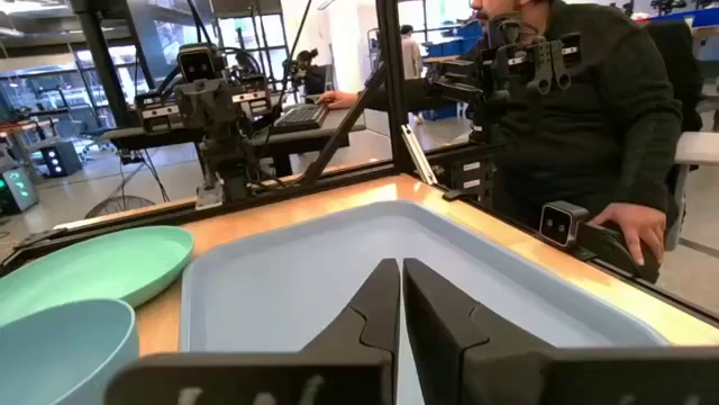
Query: Which of the surface at x=32, y=330 or the surface at x=82, y=107 is the shorter distance from the camera?
Result: surface at x=32, y=330
Query: How far are the surface at x=434, y=284 and the surface at x=191, y=207 from each other (metres)? Leave out the unit.
Result: 0.738
Query: Depth of the surface at x=409, y=269 from the viewer (metres)? Leave out the unit.
Result: 0.097
Query: Give me the depth of the surface at x=434, y=284. Use metres. Leave out the unit.
Result: 0.085
Query: Need to know the nearer one: the surface at x=191, y=207 or the surface at x=575, y=224.
Result: surface at x=575, y=224
Query: Estimate the distance from the camera to the surface at x=46, y=61. Use metres. Leave out the unit.
Result: 4.187
Query: need distance the surface at x=46, y=61 to the surface at x=32, y=330
Use metres. Leave out the unit.
Result: 5.458
